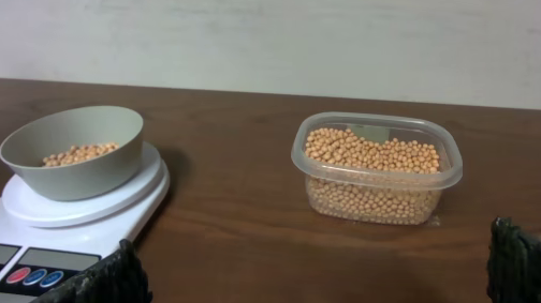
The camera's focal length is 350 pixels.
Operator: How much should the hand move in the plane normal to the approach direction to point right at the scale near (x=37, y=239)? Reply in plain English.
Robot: Shift 9.2 in to the left and 5.1 in down.
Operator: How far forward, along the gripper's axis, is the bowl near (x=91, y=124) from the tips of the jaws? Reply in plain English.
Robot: 11.1 in in the pointing direction.
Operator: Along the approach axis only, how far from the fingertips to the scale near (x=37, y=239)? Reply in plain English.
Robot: About 6.4 in along the axis.
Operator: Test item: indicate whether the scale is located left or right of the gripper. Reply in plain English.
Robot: Left, no doubt.
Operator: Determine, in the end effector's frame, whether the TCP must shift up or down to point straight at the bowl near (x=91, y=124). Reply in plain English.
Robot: To aim directly at the bowl near (x=91, y=124), the end effector must shift, in its own frame, down.
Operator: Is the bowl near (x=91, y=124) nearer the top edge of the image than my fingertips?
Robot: Yes.
